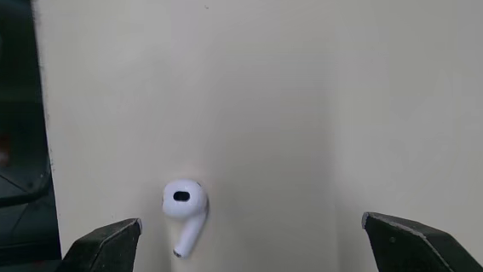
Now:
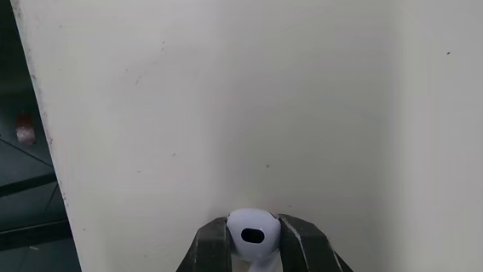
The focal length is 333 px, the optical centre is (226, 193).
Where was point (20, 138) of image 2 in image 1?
out of view
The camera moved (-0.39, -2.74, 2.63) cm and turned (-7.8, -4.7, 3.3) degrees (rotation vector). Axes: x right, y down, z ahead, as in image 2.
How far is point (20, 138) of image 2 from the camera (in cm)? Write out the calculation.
In image 1: out of view, so can't triangulate
Depth by eye ~ 74.3 cm
